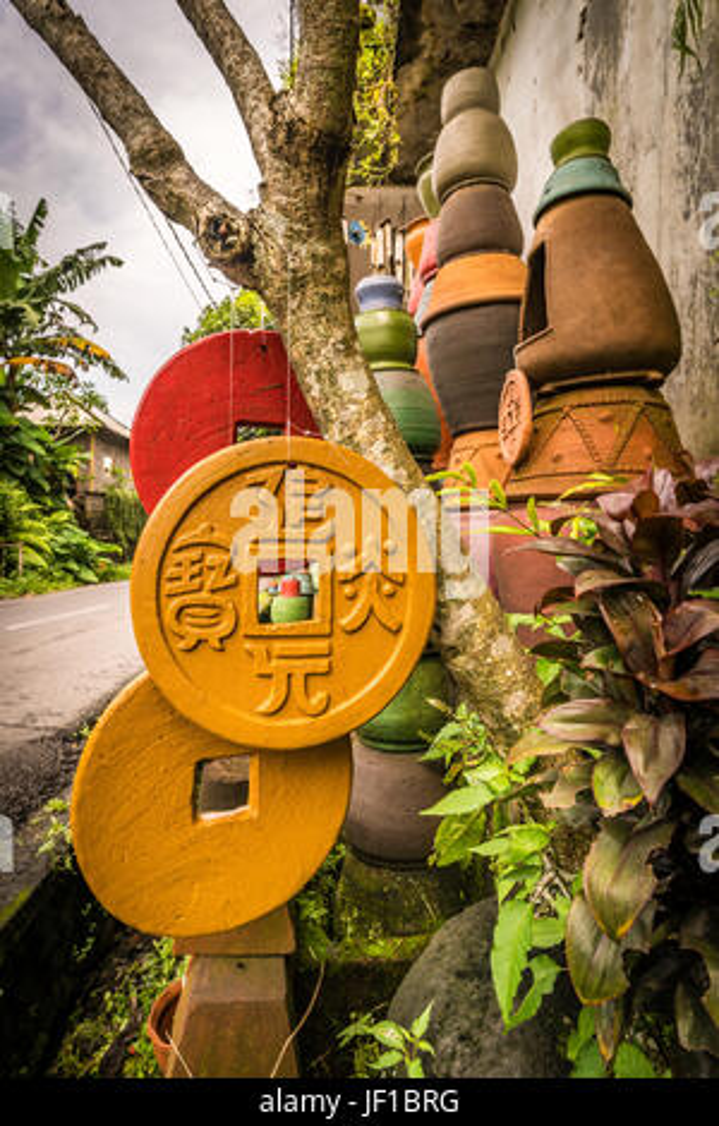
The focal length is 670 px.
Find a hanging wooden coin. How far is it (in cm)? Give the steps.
Location: (279, 540)
Opposite edges: (226, 736), (339, 446)
Apparent size = √((339 − 226)² + (736 − 446)²) = 311 px
Actual size ≈ 46.2 cm
Depth = focal length × actual size / apparent size = 670 × 46.2 / 311 = 99.5 cm
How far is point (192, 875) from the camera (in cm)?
104.3
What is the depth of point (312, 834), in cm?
107.6
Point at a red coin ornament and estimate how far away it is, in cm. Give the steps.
Location: (212, 406)
Opposite edges: (130, 461), (286, 355)
Apparent size = √((286 − 130)² + (461 − 355)²) = 189 px
Actual size ≈ 35.0 cm
Depth = focal length × actual size / apparent size = 670 × 35.0 / 189 = 124.1 cm
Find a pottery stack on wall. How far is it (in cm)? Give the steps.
Location: (475, 269)
Opposite edges: (475, 68), (480, 485)
Apparent size = √((480 − 475)² + (485 − 68)²) = 417 px
Actual size ≈ 118.4 cm
Depth = focal length × actual size / apparent size = 670 × 118.4 / 417 = 190.2 cm
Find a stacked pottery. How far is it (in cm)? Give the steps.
Location: (583, 348)
Opposite edges: (530, 607), (607, 128)
Apparent size = √((607 − 530)² + (607 − 128)²) = 485 px
Actual size ≈ 107.5 cm
Depth = focal length × actual size / apparent size = 670 × 107.5 / 485 = 148.5 cm
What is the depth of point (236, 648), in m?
0.99
